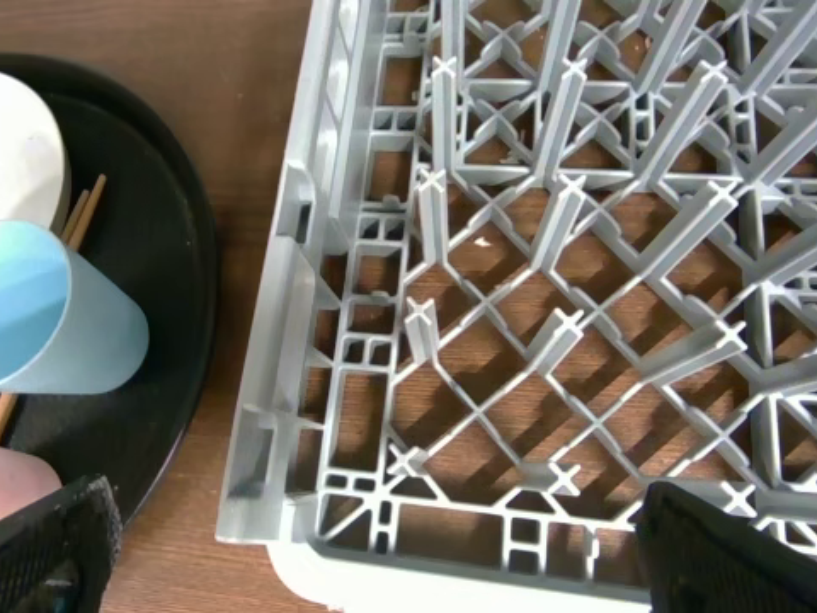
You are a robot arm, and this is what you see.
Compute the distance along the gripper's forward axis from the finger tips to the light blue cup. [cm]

18.2

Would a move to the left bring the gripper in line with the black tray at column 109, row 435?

Yes.

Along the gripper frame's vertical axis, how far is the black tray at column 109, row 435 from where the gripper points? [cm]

down by 11.7

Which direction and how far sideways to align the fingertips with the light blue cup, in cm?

left by 18.1

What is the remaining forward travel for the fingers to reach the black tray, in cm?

17.0

